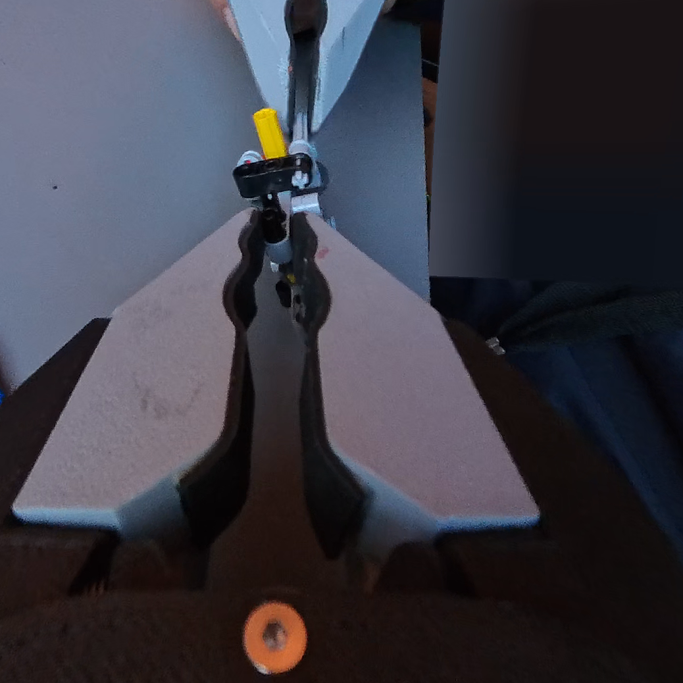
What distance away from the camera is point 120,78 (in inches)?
7.87

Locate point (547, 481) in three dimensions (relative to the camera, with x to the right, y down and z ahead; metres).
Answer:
(0.025, 0.017, 0.075)

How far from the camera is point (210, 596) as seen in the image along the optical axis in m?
0.056

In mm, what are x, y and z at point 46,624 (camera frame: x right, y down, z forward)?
(-29, 26, 52)

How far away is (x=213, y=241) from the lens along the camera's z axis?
0.369 ft

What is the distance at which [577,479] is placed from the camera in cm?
7.6

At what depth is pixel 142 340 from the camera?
8.7 cm

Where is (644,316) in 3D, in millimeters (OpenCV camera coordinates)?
(114, -13, 221)

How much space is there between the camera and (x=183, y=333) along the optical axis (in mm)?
90

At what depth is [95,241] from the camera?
0.168 m

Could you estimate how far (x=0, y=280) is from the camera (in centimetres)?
14.8

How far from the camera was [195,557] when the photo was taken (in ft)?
0.488
